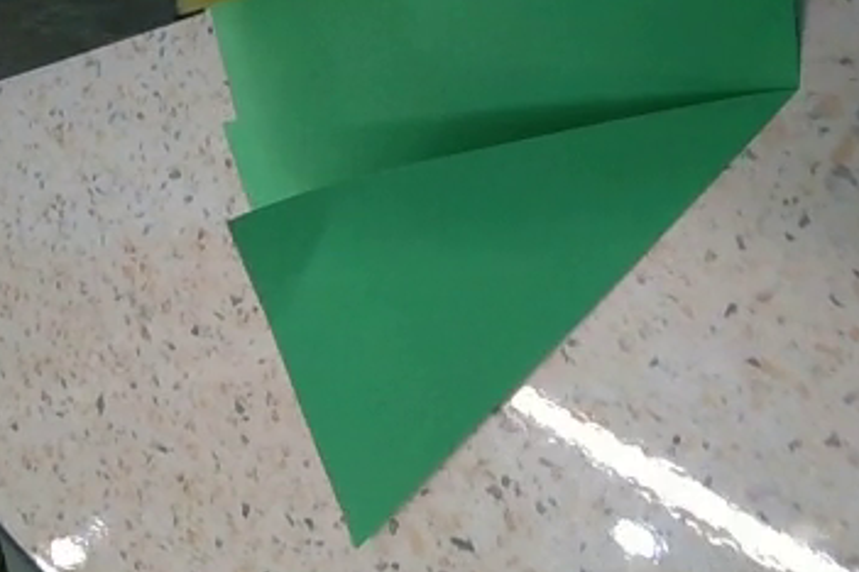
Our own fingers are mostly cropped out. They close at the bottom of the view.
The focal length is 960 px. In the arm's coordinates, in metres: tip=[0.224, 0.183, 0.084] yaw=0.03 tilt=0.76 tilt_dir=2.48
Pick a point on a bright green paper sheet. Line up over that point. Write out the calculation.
Bright green paper sheet: pixel (488, 106)
Going straight down, the gripper lands at: (748, 412)
Offset right in the picture: about -0.040 m
Offset up in the picture: about 0.051 m
Picture right, in the arm's axes = (cos(yaw), sin(yaw)) = (cos(0.03), sin(0.03)) = (1.000, 0.030)
Picture up, in the arm's axes = (-sin(yaw), cos(yaw)) = (-0.030, 1.000)
Move = offset right * picture right + offset up * picture up = -0.040 * (1.000, 0.030) + 0.051 * (-0.030, 1.000) = (-0.042, 0.050) m
New position = tip + move = (0.224, 0.183) + (-0.042, 0.050) = (0.182, 0.233) m
Distance to move = sqrt((-0.042)^2 + 0.050^2) = 0.065 m
Lined up before the move (within 0.02 m)? 0.065 >= 0.02, so no
